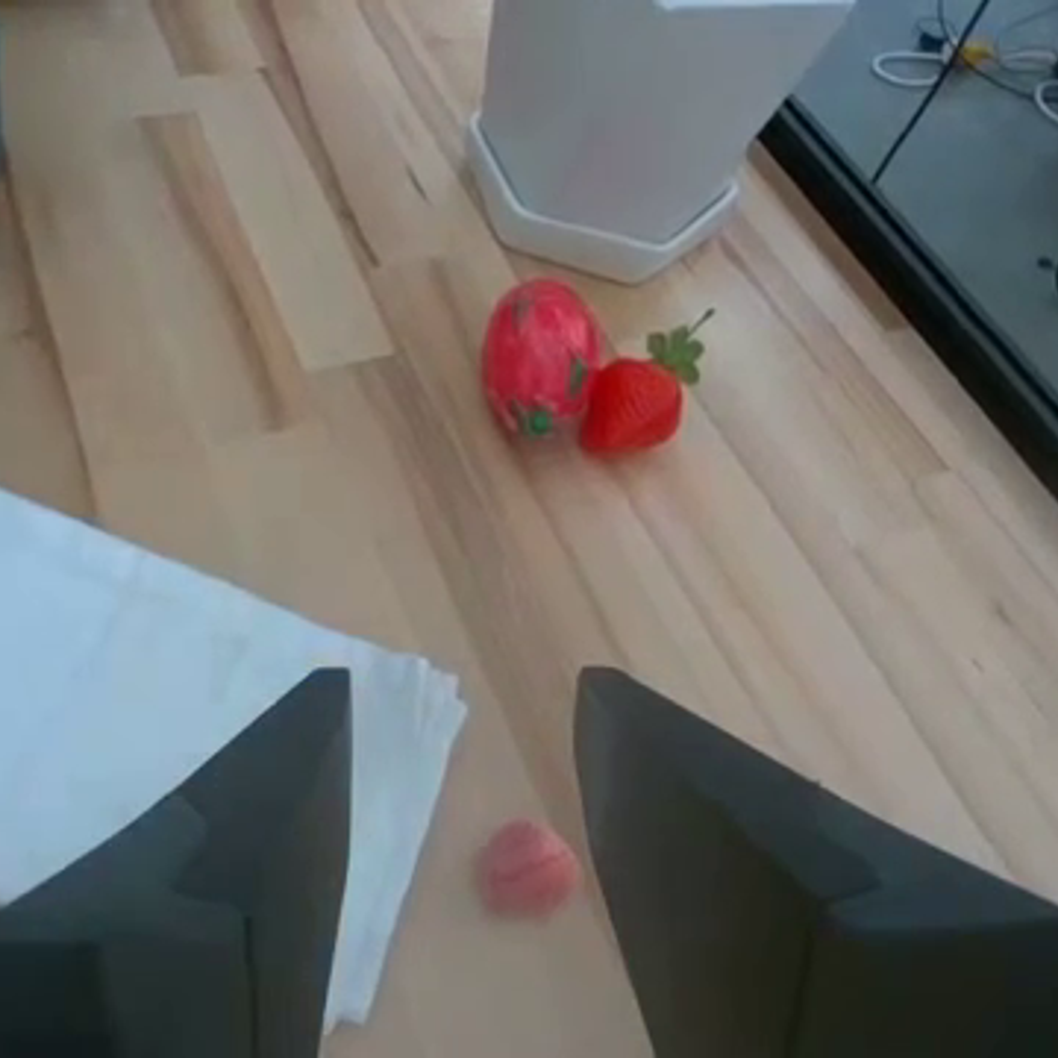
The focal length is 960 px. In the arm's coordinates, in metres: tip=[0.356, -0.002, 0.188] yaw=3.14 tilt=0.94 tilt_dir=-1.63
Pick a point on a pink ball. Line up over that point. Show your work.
Pink ball: at (527, 862)
Where the gripper would land: (370, 968)
Error right in the image ≈ 0.045 m
Error up in the image ≈ 0.027 m
Image right, in the arm's axes = (cos(yaw), sin(yaw)) = (cos(3.14), sin(3.14)) = (-1.000, 0.002)
Image up, in the arm's axes = (-sin(yaw), cos(yaw)) = (-0.002, -1.000)
Move = error right × image right + error up × image up = 0.045 × (-1.000, 0.002) + 0.027 × (-0.002, -1.000) = (-0.045, -0.027) m
Goal = tip + move = (0.356, -0.002) + (-0.045, -0.027) = (0.311, -0.029) m
Distance to move = √((-0.045)² + (-0.027)²) = 0.052 m
Lined up before moving (within 0.02 m)? 0.052 ≥ 0.02, so no
